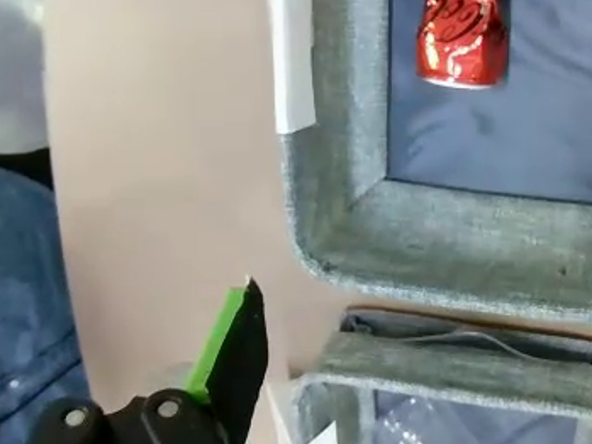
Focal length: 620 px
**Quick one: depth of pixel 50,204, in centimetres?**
Roughly 66.6 centimetres

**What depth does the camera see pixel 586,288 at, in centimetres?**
Roughly 32.2 centimetres

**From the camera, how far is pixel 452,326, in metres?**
Roughly 0.431 metres

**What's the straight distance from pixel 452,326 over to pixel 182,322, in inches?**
Roughly 10.6 inches

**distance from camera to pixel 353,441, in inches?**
Roughly 19.6 inches

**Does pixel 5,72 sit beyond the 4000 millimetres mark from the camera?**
No

